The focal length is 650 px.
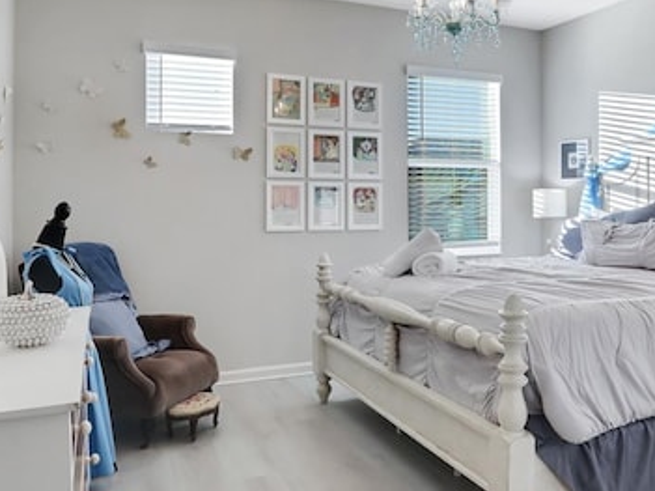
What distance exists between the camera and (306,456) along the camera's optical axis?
3.27m

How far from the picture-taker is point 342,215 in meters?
4.87

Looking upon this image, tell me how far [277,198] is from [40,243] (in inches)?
65.8

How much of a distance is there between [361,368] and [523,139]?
2892 mm

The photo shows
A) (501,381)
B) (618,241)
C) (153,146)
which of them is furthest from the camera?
(153,146)

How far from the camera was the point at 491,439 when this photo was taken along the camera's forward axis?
2.31 meters

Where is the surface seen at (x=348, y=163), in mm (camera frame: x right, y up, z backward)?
(158, 615, -4851)

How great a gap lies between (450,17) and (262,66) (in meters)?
1.93

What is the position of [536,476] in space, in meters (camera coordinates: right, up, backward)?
(0.73, -0.80, -2.28)

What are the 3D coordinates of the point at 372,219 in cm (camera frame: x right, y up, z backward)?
(35, 20, -496)

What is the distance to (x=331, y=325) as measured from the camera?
4029 millimetres

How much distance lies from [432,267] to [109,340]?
1.62 m

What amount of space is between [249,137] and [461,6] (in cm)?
203

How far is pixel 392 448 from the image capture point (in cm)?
331

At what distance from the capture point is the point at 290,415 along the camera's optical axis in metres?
3.88

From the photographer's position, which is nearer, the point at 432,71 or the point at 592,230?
the point at 592,230

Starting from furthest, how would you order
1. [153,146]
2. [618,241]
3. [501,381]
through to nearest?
[153,146] > [618,241] > [501,381]

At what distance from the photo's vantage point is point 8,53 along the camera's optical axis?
148 inches

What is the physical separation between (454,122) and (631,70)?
4.54 ft

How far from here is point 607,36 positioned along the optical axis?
15.5 ft

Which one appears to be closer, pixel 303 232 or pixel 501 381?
pixel 501 381

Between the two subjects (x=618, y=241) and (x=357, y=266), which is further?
(x=357, y=266)

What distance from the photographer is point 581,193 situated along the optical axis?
16.7ft
